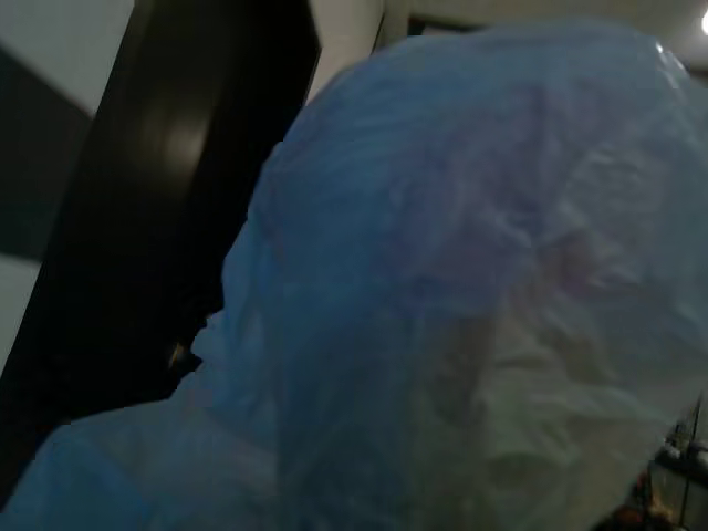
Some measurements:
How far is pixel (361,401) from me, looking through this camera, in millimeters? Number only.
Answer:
98
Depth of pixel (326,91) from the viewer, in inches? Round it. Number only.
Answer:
6
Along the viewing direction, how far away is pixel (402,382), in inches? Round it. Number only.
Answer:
4
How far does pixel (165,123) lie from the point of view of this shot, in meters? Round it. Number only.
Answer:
0.95
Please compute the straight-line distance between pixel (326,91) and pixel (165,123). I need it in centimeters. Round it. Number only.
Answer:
92
